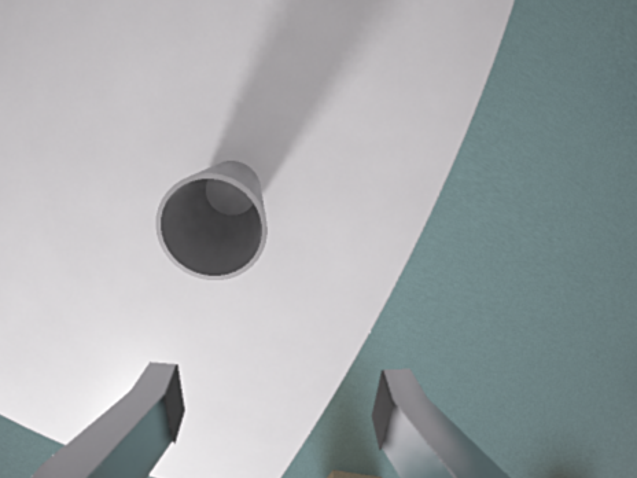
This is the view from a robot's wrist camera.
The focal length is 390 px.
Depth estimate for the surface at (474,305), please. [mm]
1128 mm
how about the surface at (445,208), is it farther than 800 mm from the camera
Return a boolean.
True
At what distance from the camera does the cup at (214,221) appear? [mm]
289 mm
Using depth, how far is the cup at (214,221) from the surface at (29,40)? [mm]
230 mm
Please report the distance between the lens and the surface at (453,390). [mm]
1259 mm
